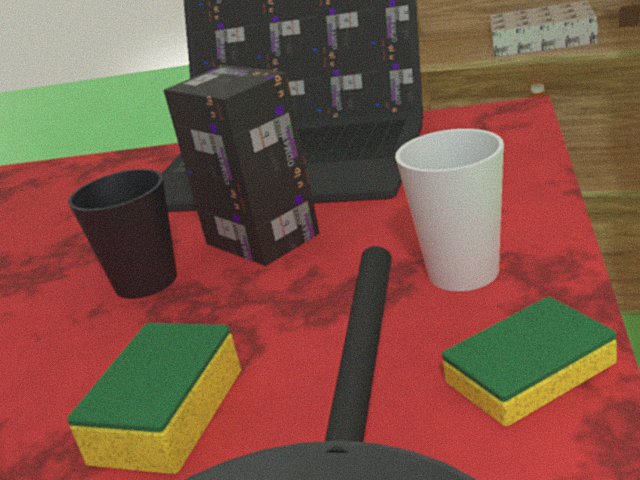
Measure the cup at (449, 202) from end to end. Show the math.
True size ≈ 12.6 cm
Edge pixels: (449, 130), (449, 289)
Size in the image = 289 − 130 = 159 px
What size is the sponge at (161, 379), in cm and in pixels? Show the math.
True size ≈ 11.5 cm
Edge pixels: (109, 466), (196, 324)
Size in the image = √((196 − 109)² + (466 − 324)²) = 167 px
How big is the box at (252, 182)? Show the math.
True size ≈ 18.7 cm
Edge pixels: (220, 66), (274, 260)
Size in the image = √((274 − 220)² + (260 − 66)²) = 201 px
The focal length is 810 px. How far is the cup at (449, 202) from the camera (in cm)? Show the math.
Depth = focal length × true size / size in the image = 810 × 12.6 / 159 = 64.2 cm
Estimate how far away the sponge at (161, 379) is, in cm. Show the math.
Depth = focal length × true size / size in the image = 810 × 11.5 / 167 = 55.8 cm
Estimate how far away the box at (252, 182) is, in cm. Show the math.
Depth = focal length × true size / size in the image = 810 × 18.7 / 201 = 75.4 cm
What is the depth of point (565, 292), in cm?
60.8
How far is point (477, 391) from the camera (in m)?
0.504
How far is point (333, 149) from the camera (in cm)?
92.4
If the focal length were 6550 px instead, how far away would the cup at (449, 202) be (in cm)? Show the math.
Depth = focal length × true size / size in the image = 6550 × 12.6 / 159 = 519.1 cm
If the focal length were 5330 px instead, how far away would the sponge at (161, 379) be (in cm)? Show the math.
Depth = focal length × true size / size in the image = 5330 × 11.5 / 167 = 367.0 cm
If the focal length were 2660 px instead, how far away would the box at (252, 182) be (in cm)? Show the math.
Depth = focal length × true size / size in the image = 2660 × 18.7 / 201 = 247.5 cm
